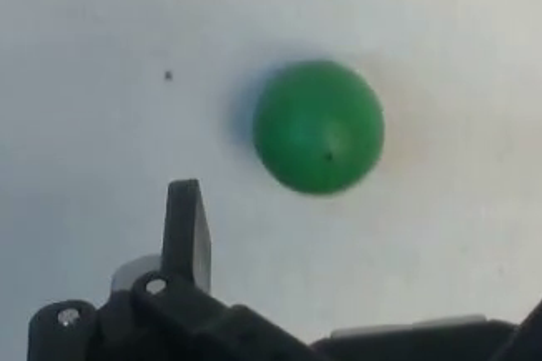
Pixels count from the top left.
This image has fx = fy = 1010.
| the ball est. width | 1.7 inches |
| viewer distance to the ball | 12.5 inches |
